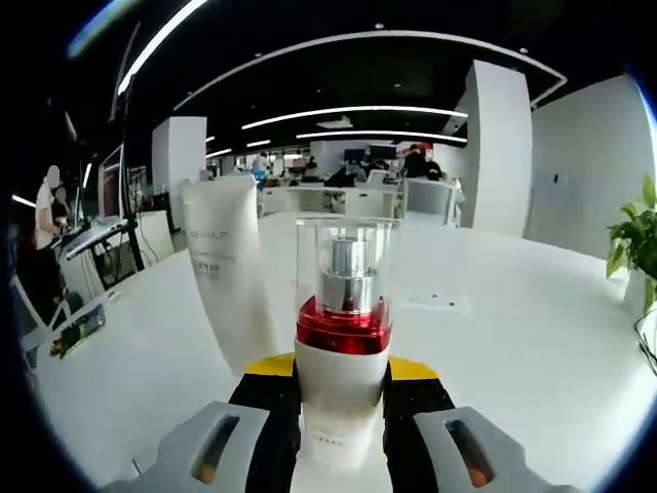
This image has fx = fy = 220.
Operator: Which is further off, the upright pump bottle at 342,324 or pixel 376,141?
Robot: pixel 376,141
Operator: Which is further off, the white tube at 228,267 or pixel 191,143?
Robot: pixel 191,143
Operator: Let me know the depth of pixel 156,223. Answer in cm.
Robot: about 133.9 centimetres
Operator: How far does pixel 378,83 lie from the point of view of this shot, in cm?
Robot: about 281.1 centimetres
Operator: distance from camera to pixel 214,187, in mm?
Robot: about 84 millimetres
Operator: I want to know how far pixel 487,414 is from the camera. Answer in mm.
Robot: about 130 millimetres
